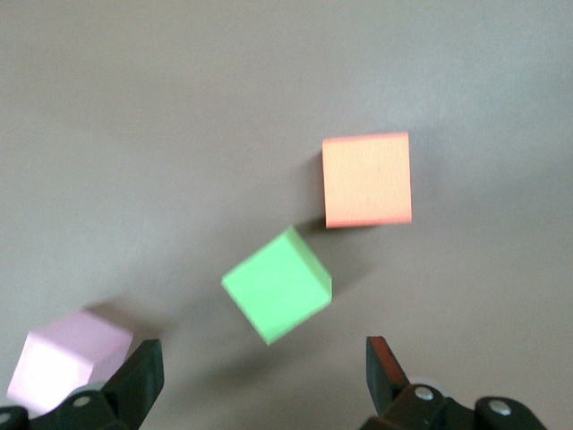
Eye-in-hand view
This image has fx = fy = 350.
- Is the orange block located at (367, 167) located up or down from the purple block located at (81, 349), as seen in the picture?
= up
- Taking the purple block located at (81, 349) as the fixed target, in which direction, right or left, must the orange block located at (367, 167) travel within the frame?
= left
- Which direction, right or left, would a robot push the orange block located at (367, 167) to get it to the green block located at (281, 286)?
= left
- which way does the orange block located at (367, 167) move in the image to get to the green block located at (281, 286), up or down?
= down
